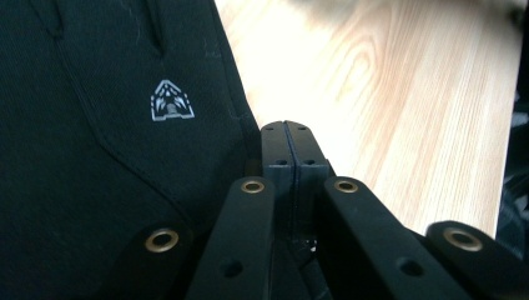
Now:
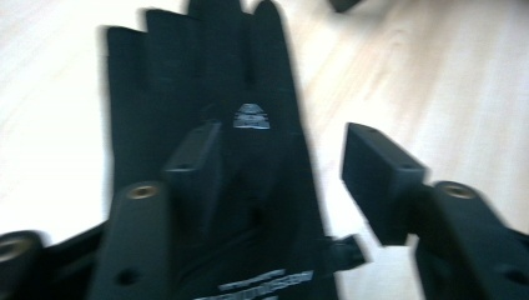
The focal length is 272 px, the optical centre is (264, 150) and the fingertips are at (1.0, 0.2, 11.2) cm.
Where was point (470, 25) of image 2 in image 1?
[438, 43]
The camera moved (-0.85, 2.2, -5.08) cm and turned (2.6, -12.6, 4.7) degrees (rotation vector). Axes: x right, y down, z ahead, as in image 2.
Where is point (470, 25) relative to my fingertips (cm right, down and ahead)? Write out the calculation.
In image 1: (438, 43)
Lens distortion: small
Without the rotation = (438, 43) rotated by (-2.6, 12.6, -4.7) degrees = (521, 20)
Parallax in x = 521 - 470 = 51 px
Pixels from centre = 521 - 264 = 257 px
Depth = (focal length * move right - pixels from centre * move ahead) / parallax = (272 * (-0.85) - 257 * (-5.08)) / 51 = (-231.2 - (-1305.56)) / 51 = 1074.36 / 51 = 21.1 cm
Right of the camera ~ 16.2 cm
Down from the camera ~ -9.8 cm
Offset = (right, down, depth) - fingertips = (16.2, -9.8, 21.1) - (1.0, 0.2, 11.2) = (15.2, -10.0, 9.9) cm
If I closed now, would that point be between the fingertips? no
